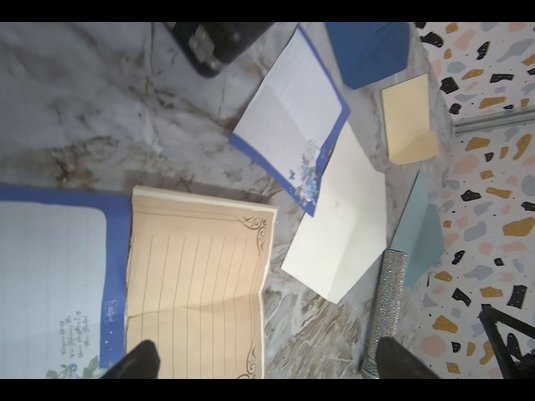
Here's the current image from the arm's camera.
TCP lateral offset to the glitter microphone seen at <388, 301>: right: 21.5 cm
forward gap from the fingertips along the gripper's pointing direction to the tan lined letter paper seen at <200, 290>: 9.6 cm
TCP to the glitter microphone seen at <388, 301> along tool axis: 23.9 cm
